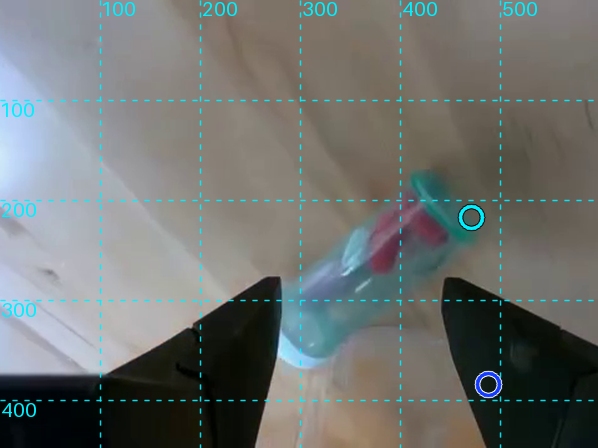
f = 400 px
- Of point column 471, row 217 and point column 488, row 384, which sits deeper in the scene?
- Point column 471, row 217, it's more distant.
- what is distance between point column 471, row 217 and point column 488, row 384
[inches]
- roughly 2 inches
